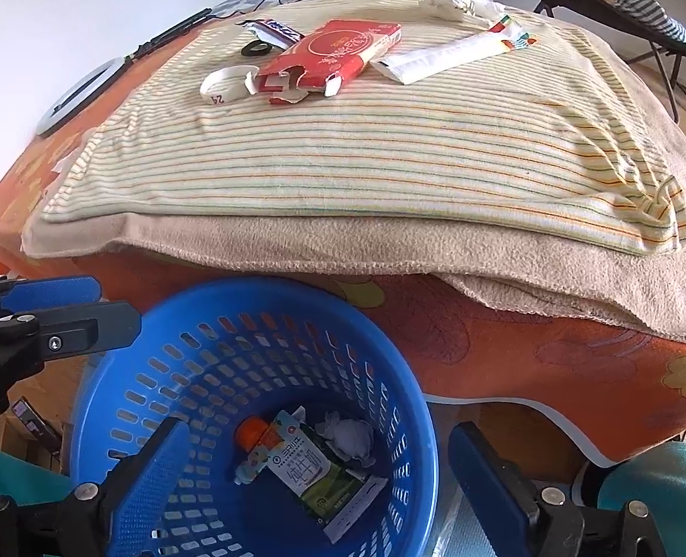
The scene depth at point [408, 173] is 0.177 m.
Seen from the camera, of point [138, 410] and point [308, 224] the further one is point [138, 410].
The depth of point [417, 387] is 0.172 m.
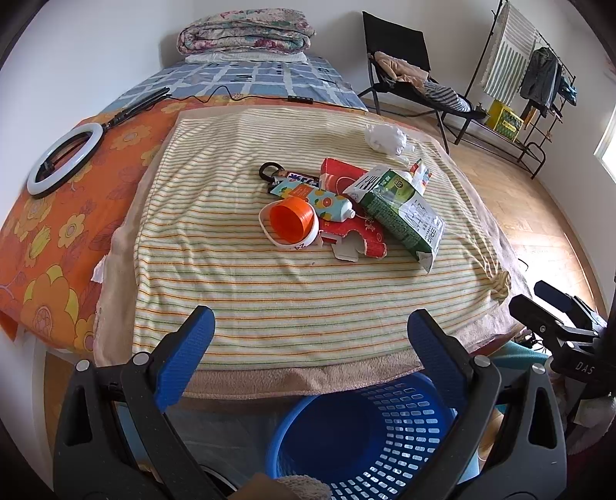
The scene depth at point [203, 362] is 0.171 m.
Seen from the camera, of point [480, 148] and point [432, 237] the further one is point [480, 148].
The depth of point [129, 346] is 0.160 m.
